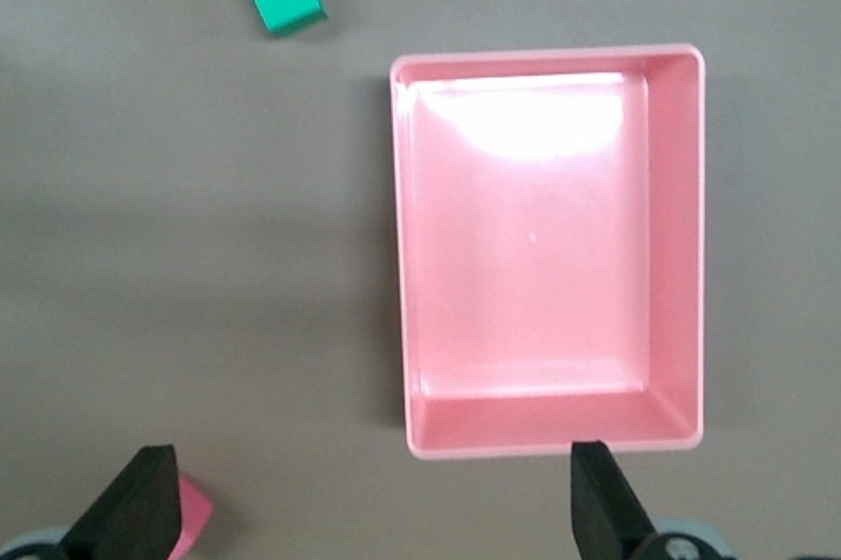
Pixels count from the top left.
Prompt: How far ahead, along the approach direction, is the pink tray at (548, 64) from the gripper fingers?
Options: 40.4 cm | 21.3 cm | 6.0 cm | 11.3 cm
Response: 40.4 cm

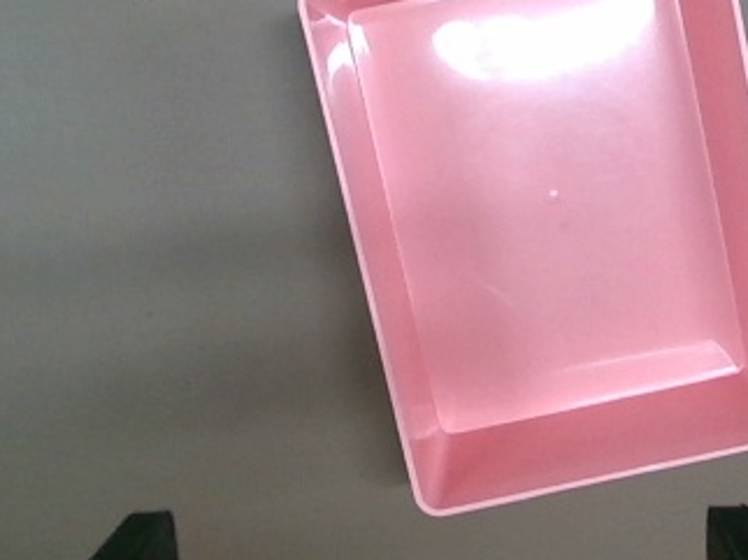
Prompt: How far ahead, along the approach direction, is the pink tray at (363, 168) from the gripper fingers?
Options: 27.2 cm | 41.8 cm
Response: 41.8 cm

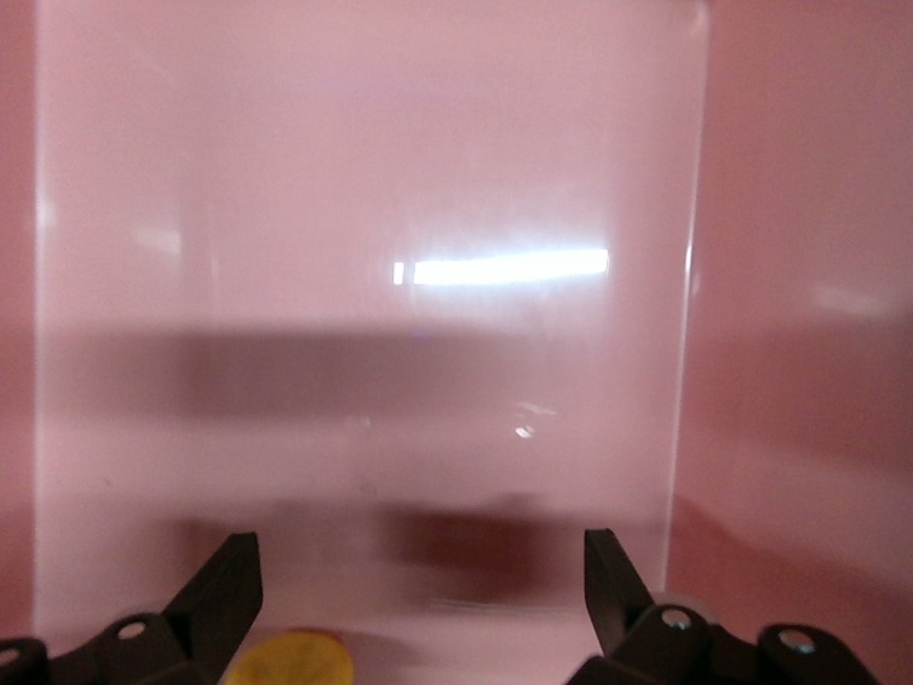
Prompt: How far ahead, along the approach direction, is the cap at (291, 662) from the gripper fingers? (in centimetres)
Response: 1.4 cm.

